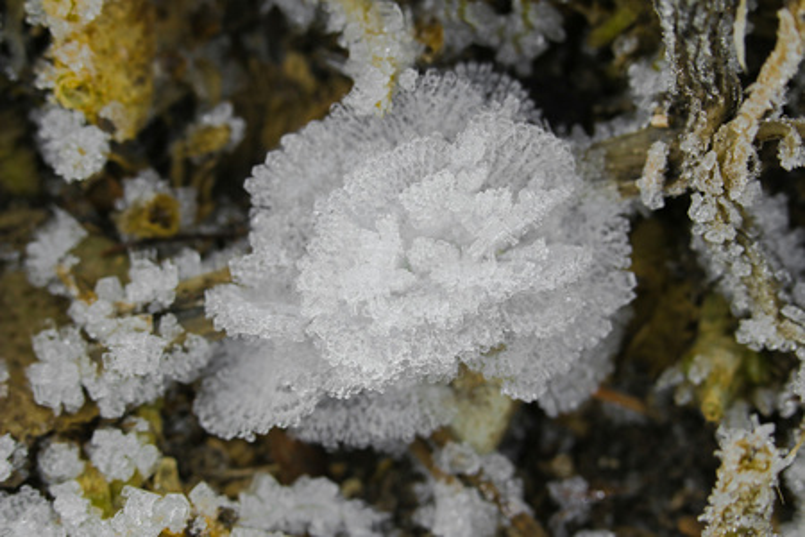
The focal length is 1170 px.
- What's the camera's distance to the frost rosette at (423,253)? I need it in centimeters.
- It's roughly 7.8 centimeters from the lens.
